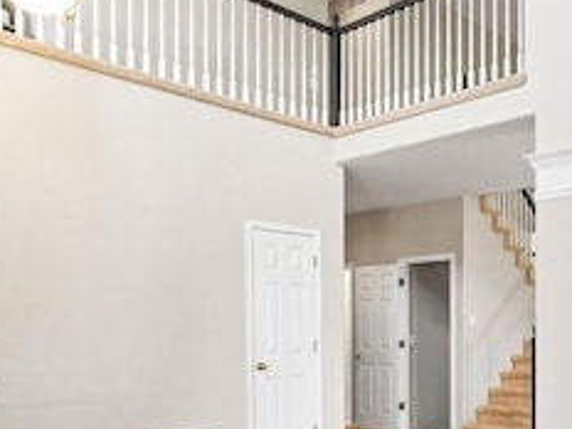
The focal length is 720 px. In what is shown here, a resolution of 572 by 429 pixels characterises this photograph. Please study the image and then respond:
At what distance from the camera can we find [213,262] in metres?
5.98

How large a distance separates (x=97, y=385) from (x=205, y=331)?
2.94 feet

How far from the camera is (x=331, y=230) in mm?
6660

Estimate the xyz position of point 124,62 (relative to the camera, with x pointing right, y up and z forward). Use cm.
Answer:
(-115, 112, 634)

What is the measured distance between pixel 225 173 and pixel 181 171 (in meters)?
0.36

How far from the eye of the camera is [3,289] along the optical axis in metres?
5.13

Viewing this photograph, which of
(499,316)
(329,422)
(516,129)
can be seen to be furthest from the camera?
(499,316)

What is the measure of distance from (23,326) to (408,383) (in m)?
4.62

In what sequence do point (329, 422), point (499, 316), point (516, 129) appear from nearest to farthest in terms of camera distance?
point (516, 129), point (329, 422), point (499, 316)

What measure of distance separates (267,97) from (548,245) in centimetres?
294

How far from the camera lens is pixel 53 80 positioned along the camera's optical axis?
18.1 ft

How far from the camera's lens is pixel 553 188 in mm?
4756

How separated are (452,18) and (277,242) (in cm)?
247

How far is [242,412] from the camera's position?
5.93 meters

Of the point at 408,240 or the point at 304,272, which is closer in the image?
the point at 304,272

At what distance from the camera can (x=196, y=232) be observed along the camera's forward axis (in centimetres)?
593

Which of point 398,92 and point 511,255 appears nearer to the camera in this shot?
point 398,92

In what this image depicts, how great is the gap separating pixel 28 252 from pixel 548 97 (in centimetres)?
359

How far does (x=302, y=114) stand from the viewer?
22.3 ft

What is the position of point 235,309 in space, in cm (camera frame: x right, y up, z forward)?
(-37, -78, 603)

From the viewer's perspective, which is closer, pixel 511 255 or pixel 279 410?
pixel 279 410

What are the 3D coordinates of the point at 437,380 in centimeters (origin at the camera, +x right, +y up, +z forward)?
(182, -202, 846)

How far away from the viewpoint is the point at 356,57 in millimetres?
7053
